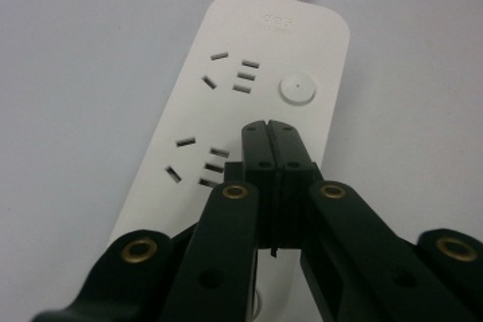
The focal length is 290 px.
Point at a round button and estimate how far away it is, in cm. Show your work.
Location: (297, 87)
Endpoints: (279, 89), (314, 89)
Apparent span = 314 - 279 = 35 px
Physical span ≈ 1.4 cm
Distance = focal length × physical span / apparent span = 290 × 1.4 / 35 = 11.6 cm
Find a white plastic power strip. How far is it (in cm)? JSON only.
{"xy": [263, 67], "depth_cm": 12.6}
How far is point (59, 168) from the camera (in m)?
0.148
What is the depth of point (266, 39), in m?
0.130
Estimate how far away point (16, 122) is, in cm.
15.9
